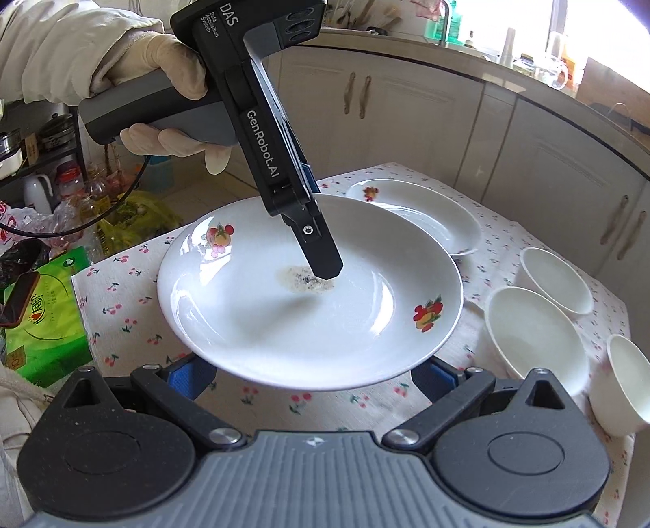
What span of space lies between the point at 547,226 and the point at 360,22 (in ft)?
4.052

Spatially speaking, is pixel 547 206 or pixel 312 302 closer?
pixel 312 302

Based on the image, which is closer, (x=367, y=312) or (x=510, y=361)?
(x=367, y=312)

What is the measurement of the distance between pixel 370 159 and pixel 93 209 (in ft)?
3.454

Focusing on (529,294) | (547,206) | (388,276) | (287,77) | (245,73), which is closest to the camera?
(245,73)

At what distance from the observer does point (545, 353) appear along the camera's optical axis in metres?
0.208

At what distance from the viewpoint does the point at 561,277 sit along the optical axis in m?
0.283

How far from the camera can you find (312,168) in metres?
1.092

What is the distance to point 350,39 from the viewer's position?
686mm

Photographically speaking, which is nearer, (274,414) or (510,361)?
(274,414)

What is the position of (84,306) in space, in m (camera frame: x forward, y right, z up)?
(0.225, -0.217, -0.026)

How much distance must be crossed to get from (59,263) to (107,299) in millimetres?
541

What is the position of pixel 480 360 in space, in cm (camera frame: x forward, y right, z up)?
(20.4, 12.9, -6.3)

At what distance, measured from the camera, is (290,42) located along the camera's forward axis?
171mm

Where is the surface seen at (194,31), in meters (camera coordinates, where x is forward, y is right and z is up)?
(0.114, -0.065, 0.135)

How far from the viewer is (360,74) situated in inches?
30.37

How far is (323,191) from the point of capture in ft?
1.455

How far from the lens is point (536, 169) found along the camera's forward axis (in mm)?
557

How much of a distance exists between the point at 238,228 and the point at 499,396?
175 mm

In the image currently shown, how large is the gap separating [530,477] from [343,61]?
41.00 inches

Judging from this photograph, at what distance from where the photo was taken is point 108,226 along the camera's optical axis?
3.119ft

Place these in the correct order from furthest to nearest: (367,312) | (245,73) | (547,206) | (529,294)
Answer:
(547,206), (529,294), (367,312), (245,73)

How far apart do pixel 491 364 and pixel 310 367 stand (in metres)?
0.139
